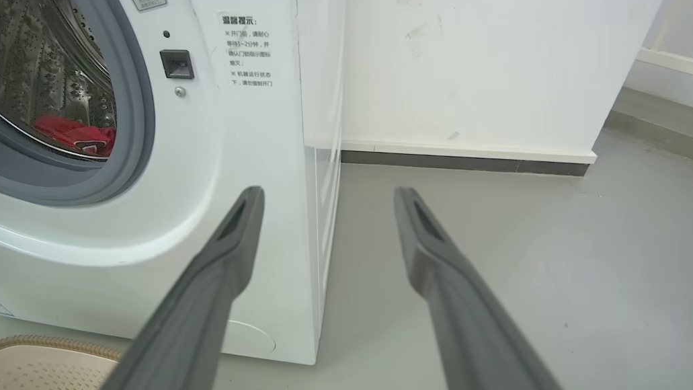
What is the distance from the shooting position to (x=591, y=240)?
2.549 feet

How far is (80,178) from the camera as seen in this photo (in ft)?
1.153

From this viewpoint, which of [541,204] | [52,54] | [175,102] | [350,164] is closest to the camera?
[175,102]

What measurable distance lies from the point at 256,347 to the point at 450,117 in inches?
27.50

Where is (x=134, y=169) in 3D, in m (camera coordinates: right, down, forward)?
(-0.212, -0.025, 0.315)

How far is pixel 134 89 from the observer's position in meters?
0.258

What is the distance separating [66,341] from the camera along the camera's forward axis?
1.310 feet

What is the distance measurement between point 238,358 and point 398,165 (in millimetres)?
661

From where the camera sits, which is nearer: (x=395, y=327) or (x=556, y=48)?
(x=395, y=327)

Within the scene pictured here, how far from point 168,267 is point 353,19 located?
640 mm

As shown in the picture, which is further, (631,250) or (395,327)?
(631,250)

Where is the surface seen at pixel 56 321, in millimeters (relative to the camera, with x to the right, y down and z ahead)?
(-487, 213, 521)

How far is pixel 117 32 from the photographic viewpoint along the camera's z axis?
0.230 meters

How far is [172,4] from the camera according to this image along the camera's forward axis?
0.217 meters

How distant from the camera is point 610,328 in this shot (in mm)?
612

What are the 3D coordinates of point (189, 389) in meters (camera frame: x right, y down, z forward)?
(-0.028, 0.035, 0.059)

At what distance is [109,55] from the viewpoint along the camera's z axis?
239 mm

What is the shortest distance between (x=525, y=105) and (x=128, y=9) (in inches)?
33.81

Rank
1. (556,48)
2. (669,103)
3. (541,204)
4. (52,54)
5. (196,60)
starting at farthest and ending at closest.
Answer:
1. (669,103)
2. (541,204)
3. (556,48)
4. (52,54)
5. (196,60)

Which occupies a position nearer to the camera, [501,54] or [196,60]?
[196,60]

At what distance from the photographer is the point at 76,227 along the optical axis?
383 millimetres

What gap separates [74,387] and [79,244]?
0.228 m

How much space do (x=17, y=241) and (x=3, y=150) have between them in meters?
0.118
